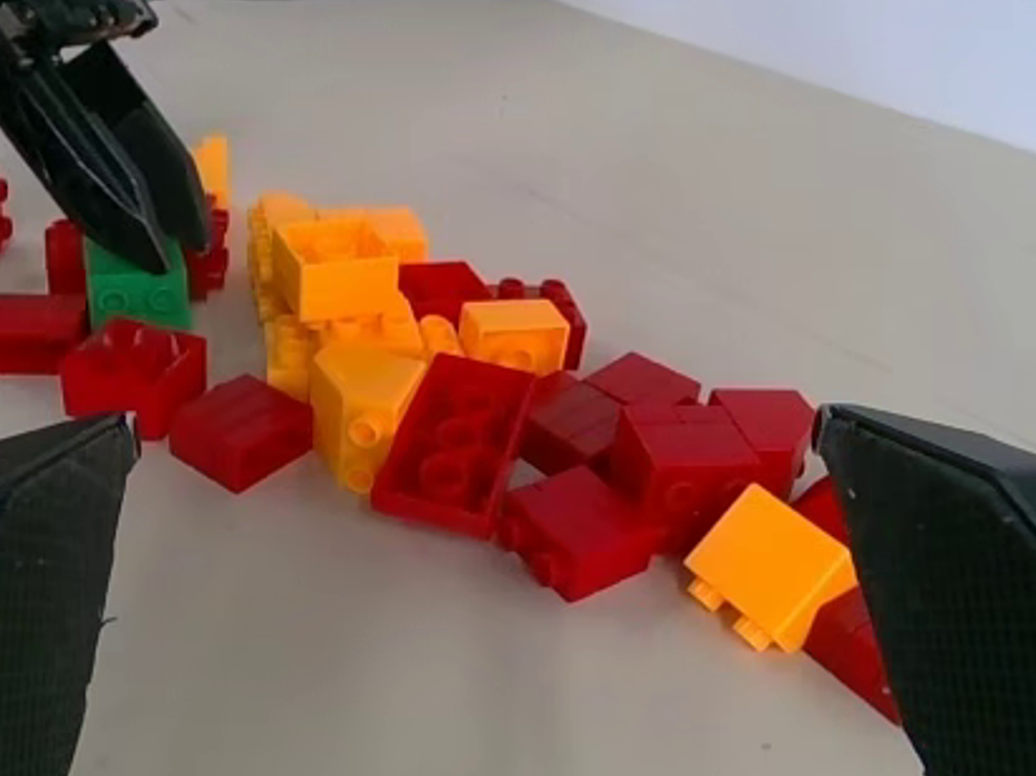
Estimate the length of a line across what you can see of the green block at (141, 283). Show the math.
True span ≈ 3.1 cm
Endpoints: (86, 283), (187, 283)
Apparent span = 187 − 86 = 101 px
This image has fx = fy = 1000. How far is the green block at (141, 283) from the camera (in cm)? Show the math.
Distance from the camera = focal length × true span ÷ apparent span = 1000 × 3.1 ÷ 101 = 30.7 cm
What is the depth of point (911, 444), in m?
0.09
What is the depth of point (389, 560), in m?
0.26
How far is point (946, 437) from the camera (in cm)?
8.6
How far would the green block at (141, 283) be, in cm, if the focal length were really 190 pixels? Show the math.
Distance from the camera = focal length × true span ÷ apparent span = 190 × 3.1 ÷ 101 = 5.8 cm
